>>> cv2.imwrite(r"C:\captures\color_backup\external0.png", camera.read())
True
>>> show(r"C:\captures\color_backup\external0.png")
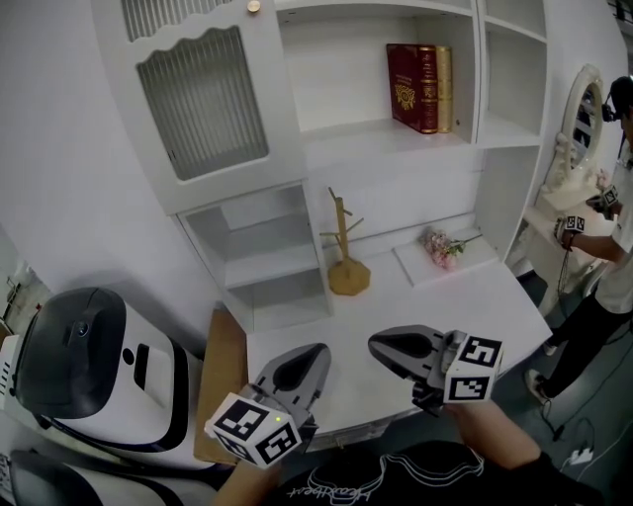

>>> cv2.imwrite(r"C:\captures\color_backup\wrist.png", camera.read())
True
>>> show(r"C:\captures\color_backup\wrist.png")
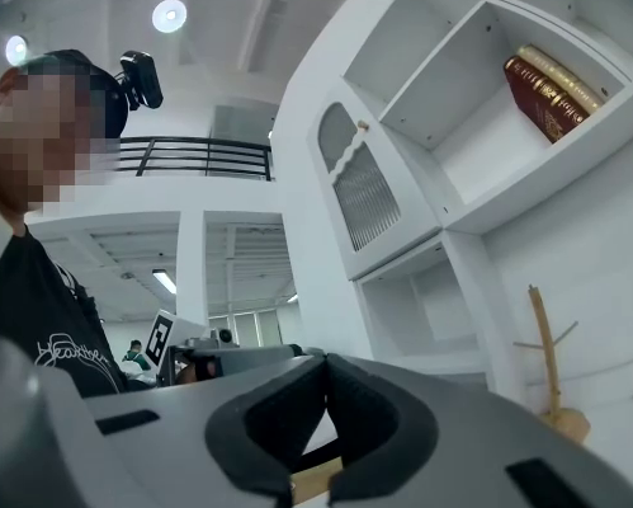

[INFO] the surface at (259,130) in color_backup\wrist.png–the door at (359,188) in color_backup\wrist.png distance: 3.98m
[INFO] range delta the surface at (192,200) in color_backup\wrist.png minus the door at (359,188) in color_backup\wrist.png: 1.14m
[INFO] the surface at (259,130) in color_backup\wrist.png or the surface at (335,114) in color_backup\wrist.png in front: the surface at (335,114) in color_backup\wrist.png
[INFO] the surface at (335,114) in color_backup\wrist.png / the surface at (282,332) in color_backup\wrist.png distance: 6.63m
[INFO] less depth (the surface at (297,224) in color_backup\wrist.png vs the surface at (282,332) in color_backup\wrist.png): the surface at (297,224) in color_backup\wrist.png
